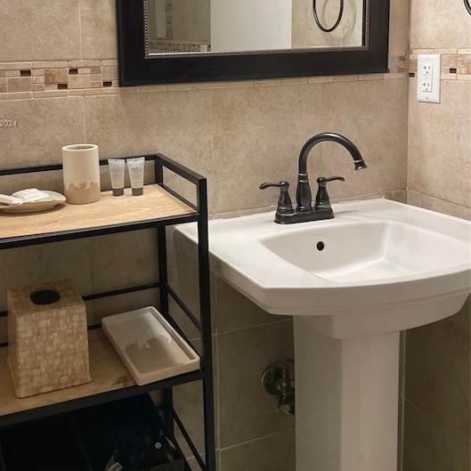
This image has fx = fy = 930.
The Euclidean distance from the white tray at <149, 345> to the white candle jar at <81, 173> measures 0.3 meters.
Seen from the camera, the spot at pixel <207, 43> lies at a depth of 1.8 meters.
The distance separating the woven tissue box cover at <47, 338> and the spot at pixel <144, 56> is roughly 0.6 meters.
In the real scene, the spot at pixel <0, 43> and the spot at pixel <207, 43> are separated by 0.4 meters, point to point.
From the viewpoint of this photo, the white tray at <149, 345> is 1.7 meters away.
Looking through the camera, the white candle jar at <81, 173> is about 1.7 meters away.
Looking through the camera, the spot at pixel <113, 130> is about 1.8 meters away.
